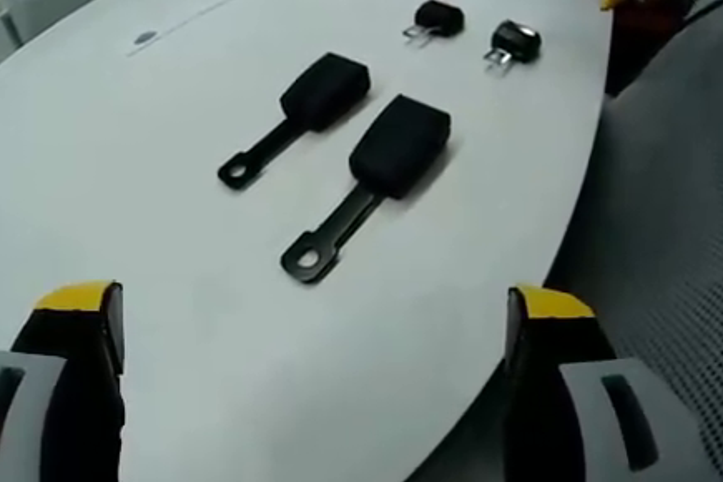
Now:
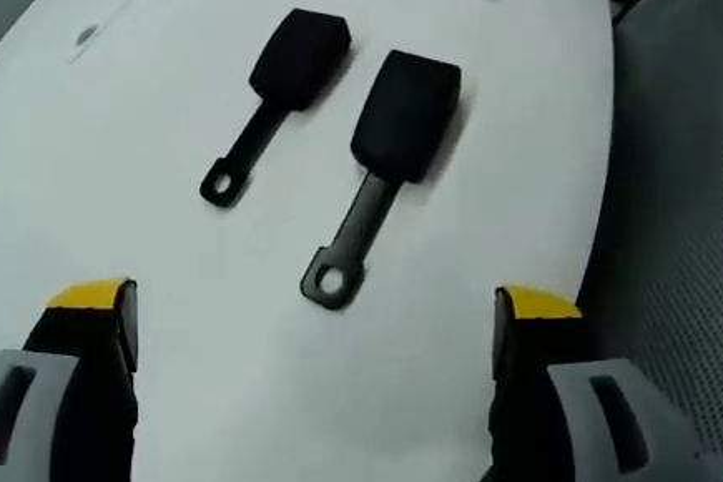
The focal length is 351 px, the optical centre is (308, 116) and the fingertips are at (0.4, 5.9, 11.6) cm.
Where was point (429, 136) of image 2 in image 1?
[415, 162]
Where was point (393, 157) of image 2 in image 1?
[382, 174]
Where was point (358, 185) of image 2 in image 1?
[348, 191]
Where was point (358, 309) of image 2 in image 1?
[327, 287]
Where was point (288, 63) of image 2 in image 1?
[314, 92]
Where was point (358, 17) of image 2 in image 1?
[380, 72]
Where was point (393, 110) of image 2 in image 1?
[389, 139]
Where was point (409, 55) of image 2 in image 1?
[411, 100]
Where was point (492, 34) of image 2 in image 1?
[491, 103]
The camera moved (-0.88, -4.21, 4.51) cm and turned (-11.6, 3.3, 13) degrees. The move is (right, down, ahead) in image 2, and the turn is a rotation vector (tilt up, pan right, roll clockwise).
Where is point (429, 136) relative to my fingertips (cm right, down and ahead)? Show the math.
In image 1: (415, 162)
Lens distortion: small
With the camera's turn undone = (415, 162) rotated by (11.6, -3.3, -13) degrees = (393, 68)
Disparity in y = 68 − 136 = -68 px
Pixels from centre = 68 − 116 = -48 px
Depth = (focal length × move down − pixels from centre × move ahead) ÷ disparity = (351 × (-4.21) − (-48) × 4.51) ÷ (-68) = (-1477.71 − (-216.48)) ÷ (-68) = -1261.23 ÷ (-68) = 18.5 cm
Right of the camera ≈ 6.7 cm
Down from the camera ≈ 1.1 cm
Offset = (right, down, depth) − fingertips = (6.7, 1.1, 18.5) − (0.4, 5.9, 11.6) = (6.3, -4.8, 6.9) cm
Would the fingertips close on that exact spot? no
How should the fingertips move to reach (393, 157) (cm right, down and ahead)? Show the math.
In image 1: (382, 174)
Lens distortion: small
With the camera's turn undone = (382, 174) rotated by (11.6, -3.3, -13) degrees = (364, 87)
Disparity in y = 87 − 157 = -70 px
Pixels from centre = 87 − 116 = -29 px
Depth = (focal length × move down − pixels from centre × move ahead) ÷ disparity = (351 × (-4.21) − (-29) × 4.51) ÷ (-70) = (-1477.71 − (-130.79)) ÷ (-70) = -1346.92 ÷ (-70) = 19.2 cm
Right of the camera = (x − centre x) × depth ÷ focal length = (393 − 308) × 19.2 ÷ 351 = 4.6 cm
Down from the camera = (y − centre y) × depth ÷ focal length = (157 − 116) × 19.2 ÷ 351 = 2.2 cm
Offset = (right, down, depth) − fingertips = (4.6, 2.2, 19.2) − (0.4, 5.9, 11.6) = (4.2, -3.7, 7.6) cm
Would the fingertips close on that exact spot? no
